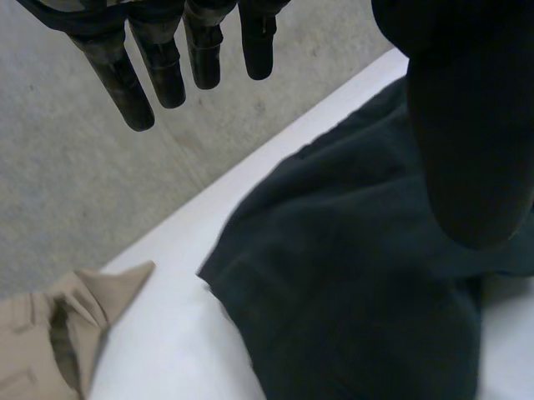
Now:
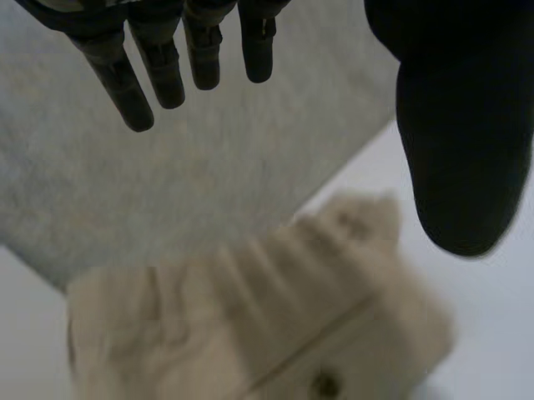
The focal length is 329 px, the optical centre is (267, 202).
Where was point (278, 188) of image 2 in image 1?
[98, 235]
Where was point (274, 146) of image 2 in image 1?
[97, 197]
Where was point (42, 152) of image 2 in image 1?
out of view
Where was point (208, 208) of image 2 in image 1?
[20, 252]
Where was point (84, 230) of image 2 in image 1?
out of view
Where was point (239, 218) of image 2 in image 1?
[55, 262]
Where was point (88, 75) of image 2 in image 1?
out of view
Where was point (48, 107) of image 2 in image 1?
out of view
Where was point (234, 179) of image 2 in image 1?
[52, 226]
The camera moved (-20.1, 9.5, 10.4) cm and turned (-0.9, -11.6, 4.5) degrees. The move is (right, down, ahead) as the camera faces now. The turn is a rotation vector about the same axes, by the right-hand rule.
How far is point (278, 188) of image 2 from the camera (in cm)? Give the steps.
In image 1: (98, 235)
Lens distortion: small
Corrected for the turn = (98, 235) rotated by (0.9, 11.6, -4.5) degrees = (178, 237)
Shift in x = 178 - 278 = -100 px
Pixels from centre = 178 - 267 = -89 px
Depth = (focal length * move right - pixels from centre * move ahead) / shift = (329 * (-20.1) - (-89) * 10.4) / (-100) = (-6612.9 - (-925.6)) / (-100) = -5687.3 / (-100) = 56.9 cm
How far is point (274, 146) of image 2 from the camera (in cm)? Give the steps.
In image 1: (97, 197)
Lens distortion: small
Corrected for the turn = (97, 197) rotated by (0.9, 11.6, -4.5) degrees = (174, 202)
Shift in x = 174 - 274 = -100 px
Pixels from centre = 174 - 267 = -93 px
Depth = (focal length * move right - pixels from centre * move ahead) / shift = (329 * (-20.1) - (-93) * 10.4) / (-100) = (-6612.9 - (-967.2)) / (-100) = -5645.7 / (-100) = 56.5 cm
